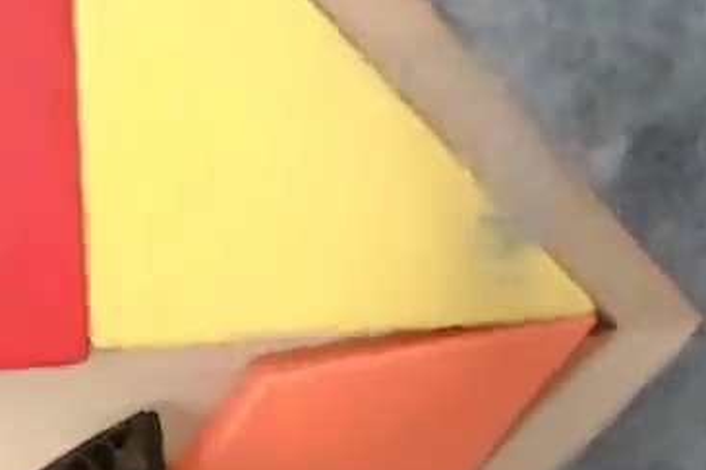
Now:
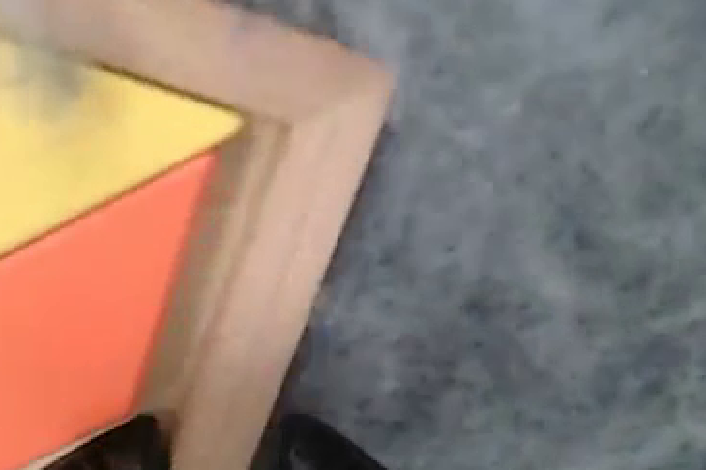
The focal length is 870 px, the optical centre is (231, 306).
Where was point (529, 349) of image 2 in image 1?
out of view
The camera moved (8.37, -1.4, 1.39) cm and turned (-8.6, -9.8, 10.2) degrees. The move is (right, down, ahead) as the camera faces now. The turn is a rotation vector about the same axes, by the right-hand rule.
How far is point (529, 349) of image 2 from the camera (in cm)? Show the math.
Same point in image 1: out of view, so can't triangulate
Depth ≈ 11.8 cm
